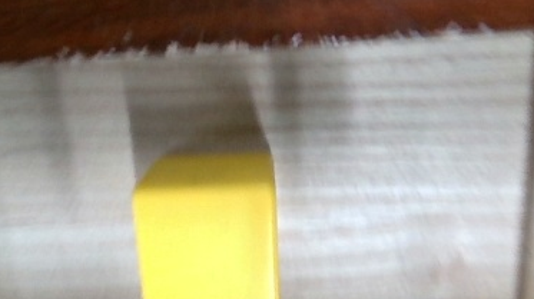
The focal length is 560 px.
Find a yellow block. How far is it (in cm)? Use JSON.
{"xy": [206, 212], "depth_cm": 19.1}
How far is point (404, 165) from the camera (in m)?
0.238
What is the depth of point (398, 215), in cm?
24.3
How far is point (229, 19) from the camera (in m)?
0.139
